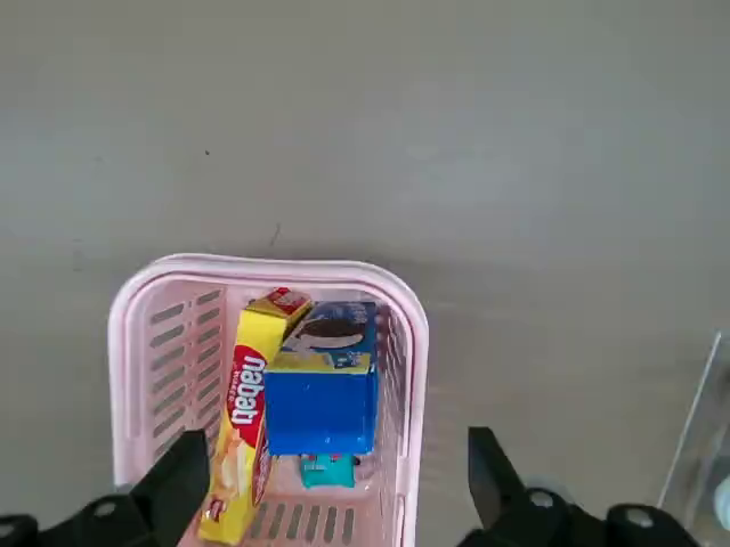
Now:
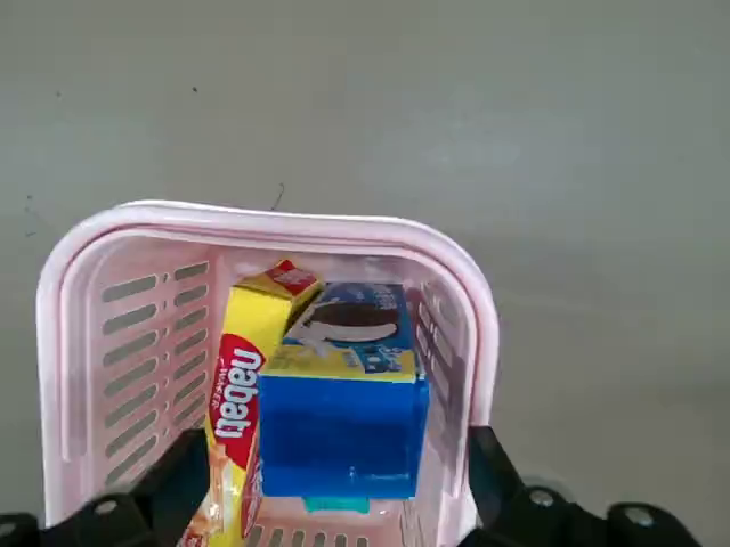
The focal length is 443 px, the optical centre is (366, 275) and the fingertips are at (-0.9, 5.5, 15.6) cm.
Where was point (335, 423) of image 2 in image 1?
[315, 402]
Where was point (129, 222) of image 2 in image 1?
[169, 271]
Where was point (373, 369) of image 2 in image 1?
[340, 366]
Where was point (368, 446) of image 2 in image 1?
[338, 416]
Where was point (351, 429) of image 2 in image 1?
[326, 405]
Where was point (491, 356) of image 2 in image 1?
[422, 356]
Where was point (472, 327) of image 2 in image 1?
[409, 337]
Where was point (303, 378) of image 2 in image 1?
[294, 373]
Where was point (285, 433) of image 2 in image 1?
[284, 412]
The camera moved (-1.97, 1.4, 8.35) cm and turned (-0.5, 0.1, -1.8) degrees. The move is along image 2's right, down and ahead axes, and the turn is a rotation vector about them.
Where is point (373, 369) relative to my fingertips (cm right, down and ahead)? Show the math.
In image 1: (340, 366)
Lens distortion: small
Corrected for the turn = (340, 366) rotated by (0.5, -0.1, 1.8) degrees = (336, 361)
Disparity in x = 336 - 373 = -37 px
Pixels from centre = 336 - 366 = -30 px
Depth = (focal length * move right - pixels from centre * move ahead) / disparity = (443 * (-1.97) - (-30) * 8.35) / (-37) = (-872.71 - (-250.5)) / (-37) = -622.21 / (-37) = 16.8 cm
Right of the camera = (x - centre x) * depth / focal length = (373 - 366) * 16.8 / 443 = 0.3 cm
Down from the camera = (y - centre y) * depth / focal length = (369 - 275) * 16.8 / 443 = 3.6 cm
From the fingertips = (right, down, depth) - fingertips = (0.3, 3.6, 16.8) - (-0.9, 5.5, 15.6) = (1.2, -1.9, 1.2) cm
Between the fingers? maybe
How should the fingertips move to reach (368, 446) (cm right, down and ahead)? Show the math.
In image 1: (338, 416)
Lens distortion: small
Corrected for the turn = (338, 416) rotated by (0.5, -0.1, 1.8) degrees = (333, 411)
Disparity in x = 333 - 368 = -35 px
Pixels from centre = 333 - 366 = -33 px
Depth = (focal length * move right - pixels from centre * move ahead) / disparity = (443 * (-1.97) - (-33) * 8.35) / (-35) = (-872.71 - (-275.55)) / (-35) = -597.16 / (-35) = 17.1 cm
Right of the camera = (x - centre x) * depth / focal length = (368 - 366) * 17.1 / 443 = 0.1 cm
Down from the camera = (y - centre y) * depth / focal length = (446 - 275) * 17.1 / 443 = 6.6 cm
From the fingertips = (right, down, depth) - fingertips = (0.1, 6.6, 17.1) - (-0.9, 5.5, 15.6) = (1.0, 1.1, 1.5) cm
Between the fingers? maybe
